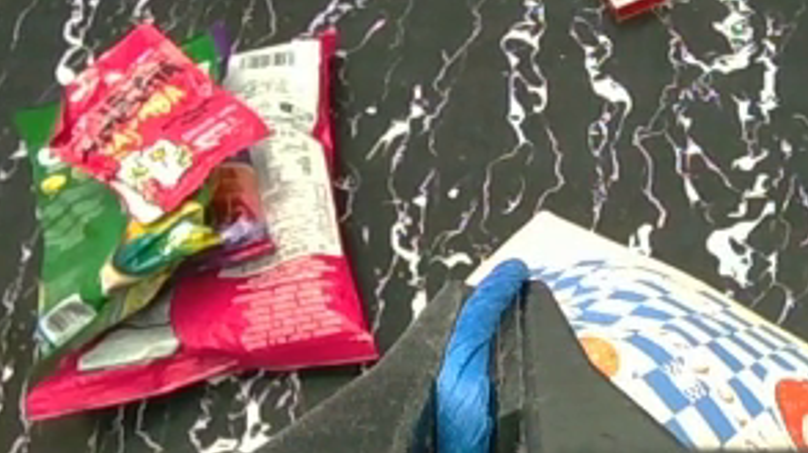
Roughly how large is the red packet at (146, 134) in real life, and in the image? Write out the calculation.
Real size ~ 8.1 cm
Edges: (105, 183), (201, 70)
Size in the image = sqrt((201 - 105)**2 + (183 - 70)**2) = 148 px
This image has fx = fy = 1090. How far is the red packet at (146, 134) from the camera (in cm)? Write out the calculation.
Distance = focal length * real size / size in the image = 1090 * 8.1 / 148 = 59.7 cm
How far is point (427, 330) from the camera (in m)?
0.126
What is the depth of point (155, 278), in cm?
57.6
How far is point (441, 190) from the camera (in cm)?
66.9
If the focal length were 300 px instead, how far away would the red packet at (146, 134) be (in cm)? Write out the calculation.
Distance = focal length * real size / size in the image = 300 * 8.1 / 148 = 16.4 cm
